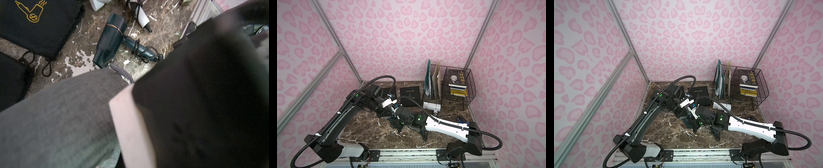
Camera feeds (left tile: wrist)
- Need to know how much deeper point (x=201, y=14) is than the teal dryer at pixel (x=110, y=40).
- Looks like 209mm.
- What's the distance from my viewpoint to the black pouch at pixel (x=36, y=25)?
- I'd say 275mm.
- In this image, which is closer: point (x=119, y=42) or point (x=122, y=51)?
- Going with point (x=119, y=42).
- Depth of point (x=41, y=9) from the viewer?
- Maybe 279mm.
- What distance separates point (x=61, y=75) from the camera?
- Looks like 296mm.
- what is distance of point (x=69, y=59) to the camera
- Depth: 303mm.
